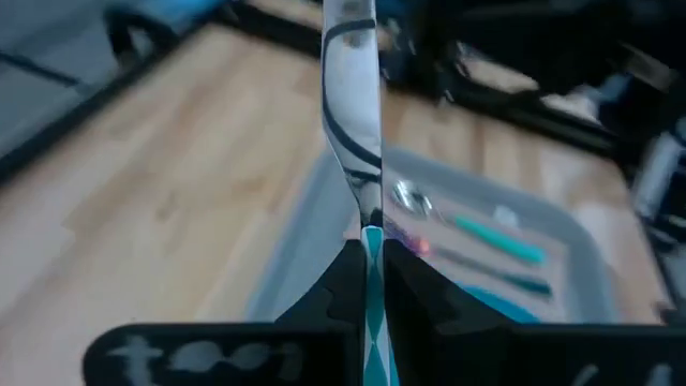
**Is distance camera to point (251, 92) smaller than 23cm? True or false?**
false

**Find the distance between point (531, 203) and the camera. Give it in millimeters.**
Approximately 457mm.

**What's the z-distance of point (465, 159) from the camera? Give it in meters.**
I'd estimate 0.513m.

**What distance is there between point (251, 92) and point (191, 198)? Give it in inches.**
It comes to 8.0in.

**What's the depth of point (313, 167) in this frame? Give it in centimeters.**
That's 43.5cm.

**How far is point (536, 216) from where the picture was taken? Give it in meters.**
I'd say 0.448m.

